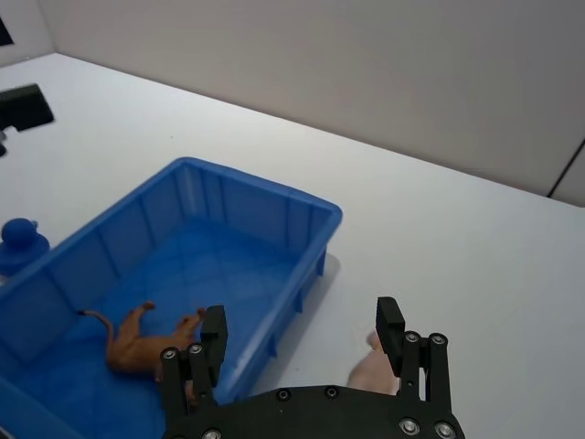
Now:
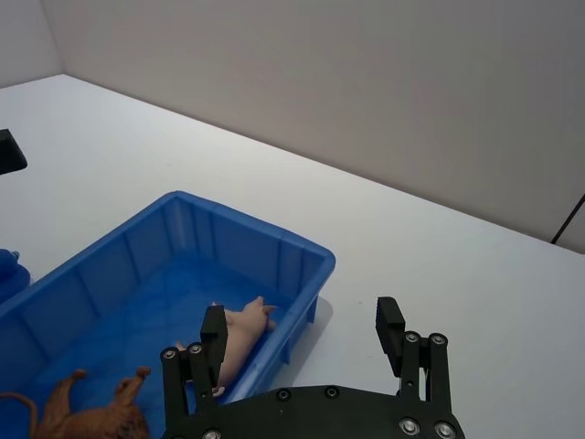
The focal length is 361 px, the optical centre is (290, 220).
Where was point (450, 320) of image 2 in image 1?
[451, 270]
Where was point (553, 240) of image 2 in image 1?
[549, 194]
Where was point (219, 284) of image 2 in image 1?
[231, 245]
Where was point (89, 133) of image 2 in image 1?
[91, 110]
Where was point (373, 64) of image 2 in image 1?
[371, 27]
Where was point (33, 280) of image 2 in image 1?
[53, 245]
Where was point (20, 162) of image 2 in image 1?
[47, 115]
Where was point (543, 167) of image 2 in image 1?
[540, 123]
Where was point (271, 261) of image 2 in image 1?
[280, 219]
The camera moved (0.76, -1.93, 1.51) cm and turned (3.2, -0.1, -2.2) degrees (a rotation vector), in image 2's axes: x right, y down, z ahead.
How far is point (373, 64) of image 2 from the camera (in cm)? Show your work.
Same point in image 1: (371, 27)
Lens distortion: small
With the camera's turn undone = (371, 27) rotated by (-3.2, 0.1, 2.2) degrees = (376, 55)
Disparity in y = 55 - 64 = -9 px, too small to triangulate
Estimated depth ≈ 45.4 cm
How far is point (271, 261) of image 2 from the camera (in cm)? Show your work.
Same point in image 1: (280, 219)
Lens distortion: small
With the camera's turn undone = (280, 219) rotated by (-3.2, 0.1, 2.2) degrees = (280, 239)
Disparity in y = 239 - 261 = -22 px
Pixels from centre = 239 - 220 = 19 px
Depth = (focal length * move down - pixels from centre * move ahead) / disparity = (361 * (-1.93) - 19 * 1.51) / (-22) = (-696.73 - 28.69) / (-22) = -725.42 / (-22) = 33.0 cm
